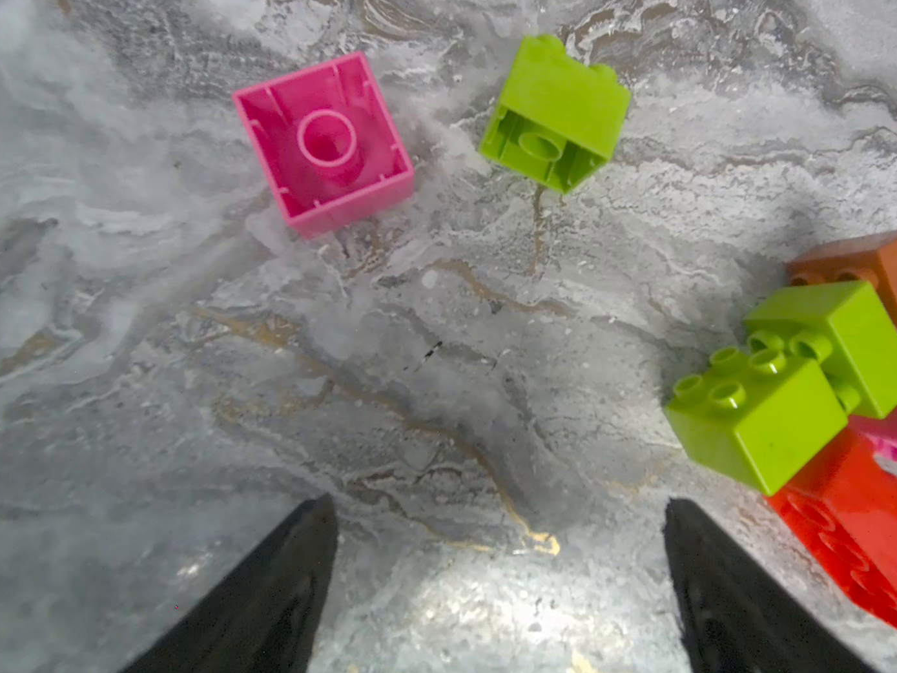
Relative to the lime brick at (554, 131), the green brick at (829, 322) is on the right in the image.
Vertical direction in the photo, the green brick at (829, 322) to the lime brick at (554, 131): up.
